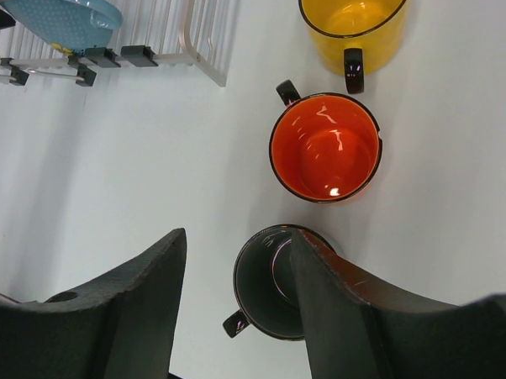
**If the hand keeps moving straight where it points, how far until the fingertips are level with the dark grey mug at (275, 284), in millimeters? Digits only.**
58

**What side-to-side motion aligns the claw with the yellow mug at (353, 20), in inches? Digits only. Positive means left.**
-4.5

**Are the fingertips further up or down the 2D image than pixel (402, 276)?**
up

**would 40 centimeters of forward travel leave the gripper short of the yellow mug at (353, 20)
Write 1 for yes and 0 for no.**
0

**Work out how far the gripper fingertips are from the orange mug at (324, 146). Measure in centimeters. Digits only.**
20.5

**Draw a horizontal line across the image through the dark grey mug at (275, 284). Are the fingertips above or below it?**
above

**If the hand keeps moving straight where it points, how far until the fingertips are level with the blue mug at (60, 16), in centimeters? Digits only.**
32.7

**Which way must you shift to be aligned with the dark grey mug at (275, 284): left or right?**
right

